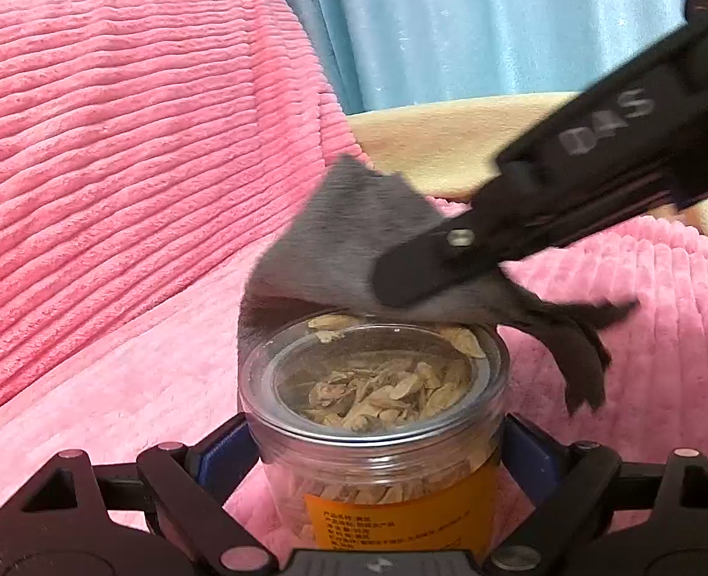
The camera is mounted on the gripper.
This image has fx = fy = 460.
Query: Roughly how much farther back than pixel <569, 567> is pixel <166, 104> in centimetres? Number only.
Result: 37.2
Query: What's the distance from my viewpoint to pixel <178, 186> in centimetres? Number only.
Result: 44.2
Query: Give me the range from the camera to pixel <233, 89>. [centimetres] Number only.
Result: 48.2
